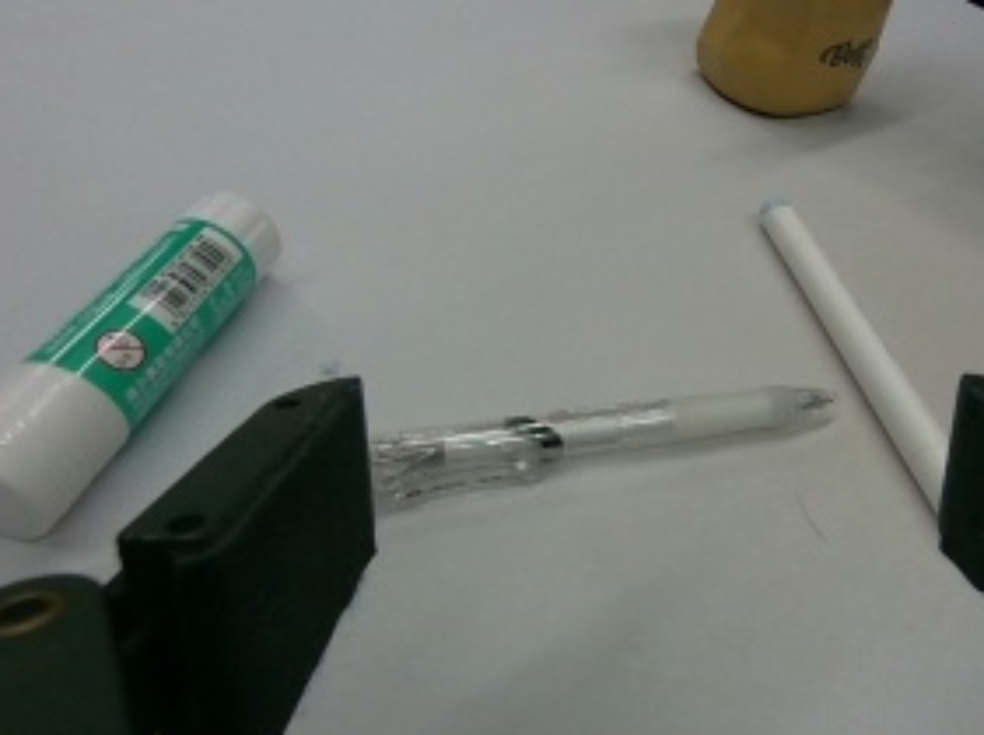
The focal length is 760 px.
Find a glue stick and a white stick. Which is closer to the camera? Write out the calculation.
Glue stick: at (8, 470), depth: about 14.1 cm
White stick: at (905, 418), depth: about 21.1 cm
Depths: 14.1 < 21.1
Answer: glue stick
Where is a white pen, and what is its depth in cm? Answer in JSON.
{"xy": [432, 460], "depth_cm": 17.7}
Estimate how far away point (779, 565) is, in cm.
18.1
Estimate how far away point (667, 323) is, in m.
0.24
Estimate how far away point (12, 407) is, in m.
0.15
